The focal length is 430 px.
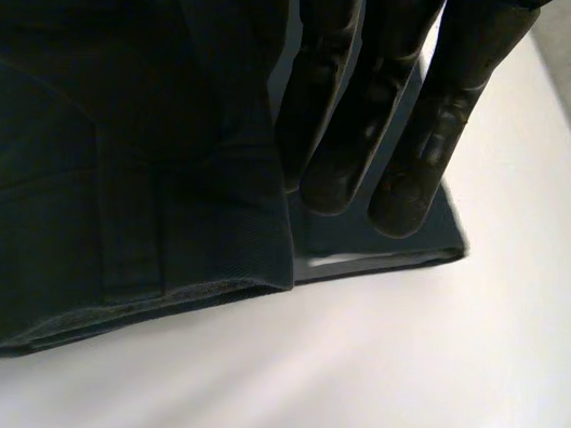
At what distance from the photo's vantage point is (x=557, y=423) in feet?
1.238

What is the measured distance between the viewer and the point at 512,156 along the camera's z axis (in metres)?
0.462

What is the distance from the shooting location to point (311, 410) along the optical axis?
0.238m

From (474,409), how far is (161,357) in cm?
24.1

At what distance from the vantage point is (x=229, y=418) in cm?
21.4

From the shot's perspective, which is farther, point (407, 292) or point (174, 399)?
point (407, 292)

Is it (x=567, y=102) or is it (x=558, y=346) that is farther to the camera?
(x=567, y=102)

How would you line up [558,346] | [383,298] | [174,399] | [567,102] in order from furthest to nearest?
[567,102] → [558,346] → [383,298] → [174,399]

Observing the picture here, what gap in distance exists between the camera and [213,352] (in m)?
0.216

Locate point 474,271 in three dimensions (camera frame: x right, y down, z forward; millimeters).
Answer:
(156, 48, 356)

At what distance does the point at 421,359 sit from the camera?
294 mm

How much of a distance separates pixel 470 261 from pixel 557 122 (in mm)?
337

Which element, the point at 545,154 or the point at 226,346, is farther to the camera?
the point at 545,154

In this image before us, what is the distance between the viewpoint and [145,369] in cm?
19.7

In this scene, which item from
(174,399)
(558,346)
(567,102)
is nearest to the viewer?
(174,399)

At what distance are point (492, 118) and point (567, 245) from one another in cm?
17.0

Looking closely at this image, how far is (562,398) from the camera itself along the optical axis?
0.393m

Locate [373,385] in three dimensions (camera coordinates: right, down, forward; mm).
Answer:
(55, 107, 264)

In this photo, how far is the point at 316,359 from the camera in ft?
0.806

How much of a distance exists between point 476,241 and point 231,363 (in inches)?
9.81

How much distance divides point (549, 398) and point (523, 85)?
362 millimetres

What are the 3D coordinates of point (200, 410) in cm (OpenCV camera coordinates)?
(-4.2, 9.8, 20.7)

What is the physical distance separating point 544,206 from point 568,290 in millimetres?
92
